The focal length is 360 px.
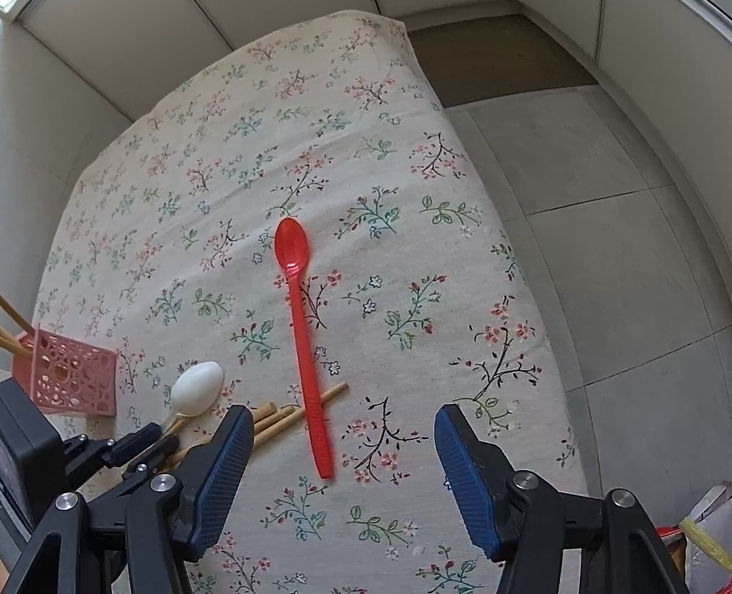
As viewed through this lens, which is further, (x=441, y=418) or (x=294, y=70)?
(x=294, y=70)

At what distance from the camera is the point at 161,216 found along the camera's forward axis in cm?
35.3

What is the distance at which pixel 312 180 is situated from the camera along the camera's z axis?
0.296m

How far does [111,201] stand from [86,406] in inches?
12.52

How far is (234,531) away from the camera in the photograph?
0.695 feet

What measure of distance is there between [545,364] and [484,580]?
0.144 metres

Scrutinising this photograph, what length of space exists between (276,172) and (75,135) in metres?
0.807

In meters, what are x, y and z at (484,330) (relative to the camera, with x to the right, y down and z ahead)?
(0.074, 0.020, 0.213)

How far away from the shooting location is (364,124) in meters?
0.302

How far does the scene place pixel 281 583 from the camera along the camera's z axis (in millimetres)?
189

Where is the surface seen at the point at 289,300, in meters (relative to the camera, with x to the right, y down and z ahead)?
(-0.057, 0.002, 0.259)

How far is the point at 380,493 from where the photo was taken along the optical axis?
198mm

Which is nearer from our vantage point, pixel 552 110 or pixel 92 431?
pixel 92 431

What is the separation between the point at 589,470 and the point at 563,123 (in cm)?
66.8

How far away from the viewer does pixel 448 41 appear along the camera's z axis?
2.582 feet

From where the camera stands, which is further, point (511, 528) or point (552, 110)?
point (552, 110)

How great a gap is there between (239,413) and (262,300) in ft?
0.565

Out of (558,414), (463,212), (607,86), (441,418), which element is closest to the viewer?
(441,418)

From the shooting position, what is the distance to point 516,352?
0.203 meters

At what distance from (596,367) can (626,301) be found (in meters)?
0.128

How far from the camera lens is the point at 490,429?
194 mm

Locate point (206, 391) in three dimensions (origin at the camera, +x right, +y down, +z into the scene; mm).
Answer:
(-124, 72, 248)

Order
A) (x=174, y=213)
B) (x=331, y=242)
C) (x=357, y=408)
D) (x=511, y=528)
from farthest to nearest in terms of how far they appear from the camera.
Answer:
1. (x=174, y=213)
2. (x=331, y=242)
3. (x=357, y=408)
4. (x=511, y=528)
